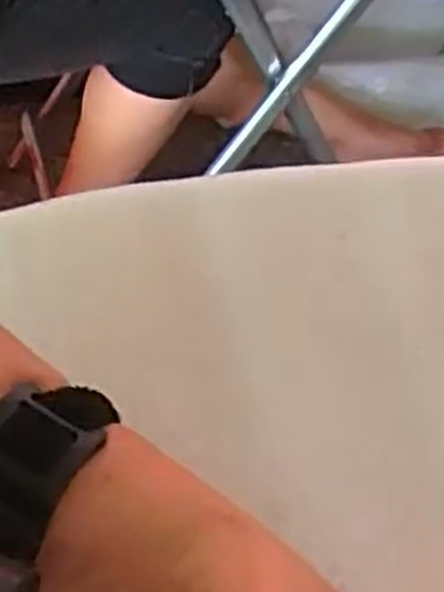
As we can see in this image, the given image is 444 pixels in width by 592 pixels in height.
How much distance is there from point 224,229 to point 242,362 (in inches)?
2.39

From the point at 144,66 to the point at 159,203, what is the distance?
0.588 meters

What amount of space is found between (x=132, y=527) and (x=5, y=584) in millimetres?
43

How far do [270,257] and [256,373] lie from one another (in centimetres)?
5.2

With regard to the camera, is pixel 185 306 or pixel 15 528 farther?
pixel 185 306

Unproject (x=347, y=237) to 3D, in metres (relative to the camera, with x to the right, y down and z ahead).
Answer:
(0.056, -0.026, 0.425)

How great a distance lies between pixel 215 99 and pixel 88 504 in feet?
3.319

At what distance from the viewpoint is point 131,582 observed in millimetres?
290

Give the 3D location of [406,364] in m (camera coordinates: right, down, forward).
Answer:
(0.077, 0.029, 0.405)

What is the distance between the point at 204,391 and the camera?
406mm

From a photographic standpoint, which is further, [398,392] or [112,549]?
[398,392]

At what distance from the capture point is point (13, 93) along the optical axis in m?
1.440

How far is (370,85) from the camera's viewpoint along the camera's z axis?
1406 mm

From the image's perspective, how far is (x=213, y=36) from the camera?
0.950 m

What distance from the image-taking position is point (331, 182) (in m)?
0.429

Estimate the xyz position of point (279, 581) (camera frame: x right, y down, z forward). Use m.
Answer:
(0.016, 0.083, 0.277)

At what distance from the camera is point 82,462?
29.9cm

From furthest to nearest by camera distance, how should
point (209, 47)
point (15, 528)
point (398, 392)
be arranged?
point (209, 47)
point (398, 392)
point (15, 528)

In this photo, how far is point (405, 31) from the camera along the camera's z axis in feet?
5.135

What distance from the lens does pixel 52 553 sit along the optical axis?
294 millimetres

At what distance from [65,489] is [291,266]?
0.166 meters

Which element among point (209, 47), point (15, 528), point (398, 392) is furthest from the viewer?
point (209, 47)

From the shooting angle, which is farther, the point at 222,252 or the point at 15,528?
the point at 222,252
